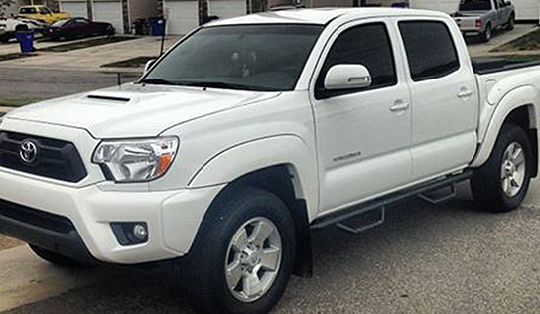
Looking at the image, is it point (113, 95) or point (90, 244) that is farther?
point (113, 95)

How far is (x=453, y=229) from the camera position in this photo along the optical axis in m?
6.28

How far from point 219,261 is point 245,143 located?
71 cm

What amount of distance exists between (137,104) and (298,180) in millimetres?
1115

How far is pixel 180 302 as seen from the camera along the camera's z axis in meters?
4.71

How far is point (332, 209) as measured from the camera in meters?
4.88

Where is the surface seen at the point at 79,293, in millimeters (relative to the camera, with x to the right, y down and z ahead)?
(-1313, 943, 4919)

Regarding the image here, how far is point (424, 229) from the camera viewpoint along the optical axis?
6.30 meters

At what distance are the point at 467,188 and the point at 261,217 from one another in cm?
397

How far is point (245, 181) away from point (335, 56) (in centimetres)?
127

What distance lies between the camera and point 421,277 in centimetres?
511

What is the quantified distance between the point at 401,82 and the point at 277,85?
1.15m

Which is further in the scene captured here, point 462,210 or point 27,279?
point 462,210

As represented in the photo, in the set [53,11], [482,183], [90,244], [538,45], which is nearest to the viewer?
[90,244]

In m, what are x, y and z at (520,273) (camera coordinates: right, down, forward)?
(1.80, 0.84, 5.13)

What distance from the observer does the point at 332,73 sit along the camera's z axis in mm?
4657

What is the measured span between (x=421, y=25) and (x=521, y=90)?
4.60ft

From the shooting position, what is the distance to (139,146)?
388cm

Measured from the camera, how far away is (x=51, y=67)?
101 ft

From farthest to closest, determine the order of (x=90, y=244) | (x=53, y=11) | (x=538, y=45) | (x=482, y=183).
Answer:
(x=53, y=11)
(x=538, y=45)
(x=482, y=183)
(x=90, y=244)

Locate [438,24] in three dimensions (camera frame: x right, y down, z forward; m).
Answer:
(1.44, -1.14, 6.14)

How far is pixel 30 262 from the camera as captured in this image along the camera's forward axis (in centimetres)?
548
